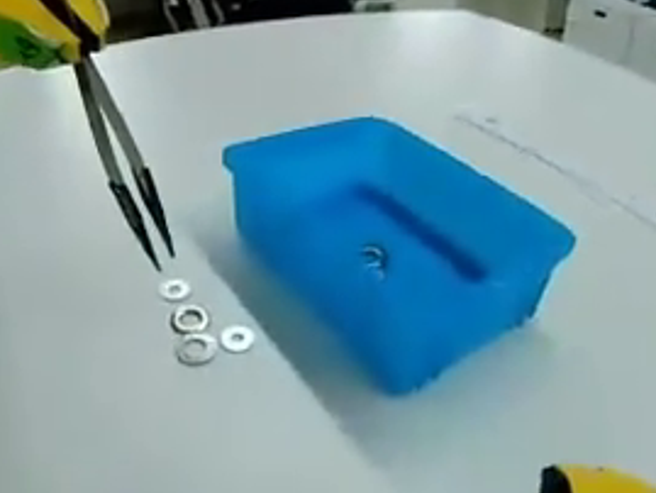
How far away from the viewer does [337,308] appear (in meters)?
0.237

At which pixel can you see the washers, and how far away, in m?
[198,328], 0.243 m

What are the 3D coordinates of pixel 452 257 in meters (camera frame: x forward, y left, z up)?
(0.303, -0.075, -0.007)

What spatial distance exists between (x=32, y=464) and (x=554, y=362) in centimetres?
24.6

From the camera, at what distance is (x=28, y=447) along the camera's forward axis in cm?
17.3

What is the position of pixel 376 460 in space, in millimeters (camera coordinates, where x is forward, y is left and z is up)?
(192, -21, -85)

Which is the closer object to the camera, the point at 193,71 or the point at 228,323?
the point at 228,323

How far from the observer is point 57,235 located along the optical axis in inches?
11.48

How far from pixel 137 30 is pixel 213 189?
2716 mm

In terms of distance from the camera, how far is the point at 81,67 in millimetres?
146

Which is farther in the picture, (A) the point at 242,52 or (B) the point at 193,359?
(A) the point at 242,52

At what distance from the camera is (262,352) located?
235 millimetres

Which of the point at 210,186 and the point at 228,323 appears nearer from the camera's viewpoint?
the point at 228,323

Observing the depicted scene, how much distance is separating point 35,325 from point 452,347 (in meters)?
0.203

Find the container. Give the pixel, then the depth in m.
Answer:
(486, 284), 0.203 m

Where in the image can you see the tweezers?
(137,220)

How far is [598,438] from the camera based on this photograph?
20.3 centimetres

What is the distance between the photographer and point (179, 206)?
0.330 metres

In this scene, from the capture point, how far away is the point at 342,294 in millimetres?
229

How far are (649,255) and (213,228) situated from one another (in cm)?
31.2
